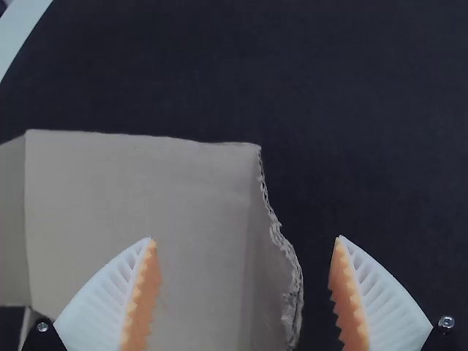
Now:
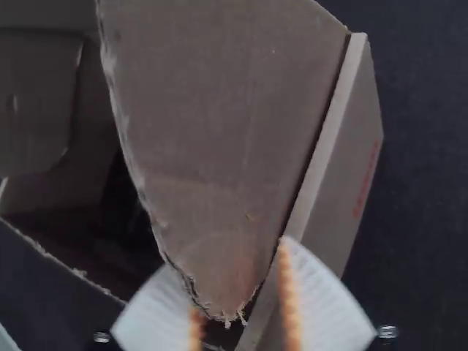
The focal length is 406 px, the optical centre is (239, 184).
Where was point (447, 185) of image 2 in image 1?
out of view
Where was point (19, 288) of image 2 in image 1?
out of view
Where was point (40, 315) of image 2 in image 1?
out of view
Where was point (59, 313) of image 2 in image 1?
out of view
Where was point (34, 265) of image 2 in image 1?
out of view
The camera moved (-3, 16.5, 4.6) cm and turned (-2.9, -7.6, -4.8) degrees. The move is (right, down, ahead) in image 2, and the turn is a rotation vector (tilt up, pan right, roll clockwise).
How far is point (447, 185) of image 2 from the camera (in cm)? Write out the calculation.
Same point in image 1: out of view, so can't triangulate
Depth by eye ≈ 19.2 cm
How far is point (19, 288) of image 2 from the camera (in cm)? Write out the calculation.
Same point in image 1: out of view, so can't triangulate
Depth by eye ≈ 29.2 cm
